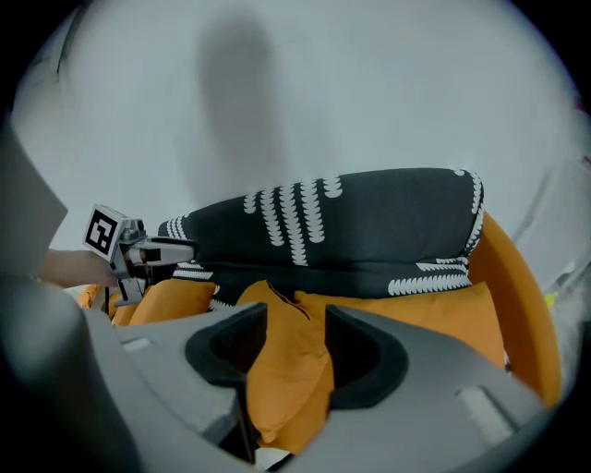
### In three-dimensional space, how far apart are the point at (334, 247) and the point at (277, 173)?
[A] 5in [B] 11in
B

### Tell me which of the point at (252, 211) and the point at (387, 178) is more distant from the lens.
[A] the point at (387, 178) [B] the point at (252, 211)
B

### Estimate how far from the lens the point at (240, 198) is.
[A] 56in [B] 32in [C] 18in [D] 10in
C

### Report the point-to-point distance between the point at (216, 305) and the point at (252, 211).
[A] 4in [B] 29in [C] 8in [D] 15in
D

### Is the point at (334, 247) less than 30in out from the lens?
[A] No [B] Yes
B

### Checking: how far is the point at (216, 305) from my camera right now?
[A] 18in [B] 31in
A

